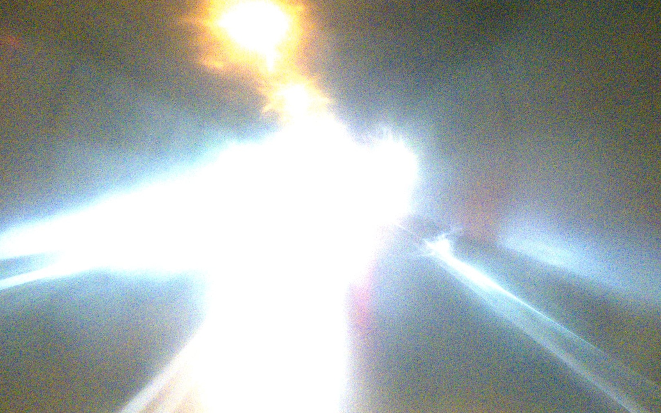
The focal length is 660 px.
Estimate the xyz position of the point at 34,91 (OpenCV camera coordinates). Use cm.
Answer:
(-622, -232, 1417)

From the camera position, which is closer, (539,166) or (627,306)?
(627,306)

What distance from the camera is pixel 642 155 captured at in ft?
27.4

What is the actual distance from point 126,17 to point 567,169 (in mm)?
9329

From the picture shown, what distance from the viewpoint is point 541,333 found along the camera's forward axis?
6.99 metres

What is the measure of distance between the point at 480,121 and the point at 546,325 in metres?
11.2

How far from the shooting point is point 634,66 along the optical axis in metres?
8.37

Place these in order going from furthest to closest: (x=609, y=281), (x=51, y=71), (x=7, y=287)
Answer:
(x=51, y=71) > (x=7, y=287) > (x=609, y=281)

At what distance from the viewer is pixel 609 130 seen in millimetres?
9502

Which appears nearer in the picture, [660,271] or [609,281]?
[660,271]

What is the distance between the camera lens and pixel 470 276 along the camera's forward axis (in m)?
11.3

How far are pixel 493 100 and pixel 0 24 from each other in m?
10.8

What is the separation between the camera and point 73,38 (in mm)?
14727

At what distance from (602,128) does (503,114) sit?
6011 mm

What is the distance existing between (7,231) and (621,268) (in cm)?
1096

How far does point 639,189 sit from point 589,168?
170 cm

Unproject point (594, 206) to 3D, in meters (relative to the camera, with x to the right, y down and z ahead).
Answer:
(4.06, 0.00, 10.01)

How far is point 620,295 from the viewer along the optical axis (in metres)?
8.33

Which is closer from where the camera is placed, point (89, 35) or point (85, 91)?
point (89, 35)

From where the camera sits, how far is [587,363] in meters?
5.75

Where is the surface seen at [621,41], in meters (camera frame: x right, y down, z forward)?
(3.90, -2.11, 8.66)

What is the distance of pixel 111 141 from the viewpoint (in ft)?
62.6

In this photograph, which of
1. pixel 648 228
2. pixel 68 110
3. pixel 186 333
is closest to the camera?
pixel 186 333
